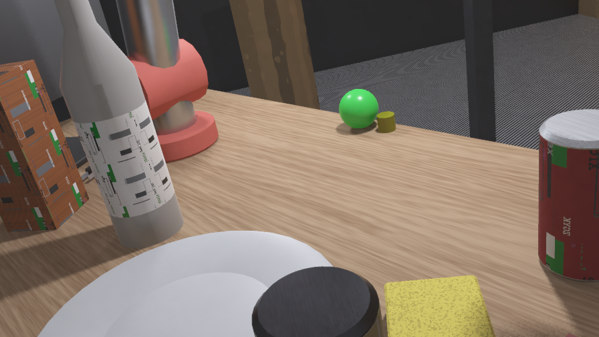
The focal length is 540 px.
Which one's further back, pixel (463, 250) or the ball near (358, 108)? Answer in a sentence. Between pixel (463, 250) and the ball near (358, 108), the more distant from the lens is the ball near (358, 108).
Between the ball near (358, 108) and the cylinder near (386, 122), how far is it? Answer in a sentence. The cylinder near (386, 122) and the ball near (358, 108) sit about 4.2 cm from each other.
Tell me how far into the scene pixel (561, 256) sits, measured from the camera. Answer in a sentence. Pixel (561, 256) has a depth from the camera of 42.3 cm.
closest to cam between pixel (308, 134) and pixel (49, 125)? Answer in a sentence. Between pixel (49, 125) and pixel (308, 134), the nearer to the camera turns out to be pixel (49, 125).
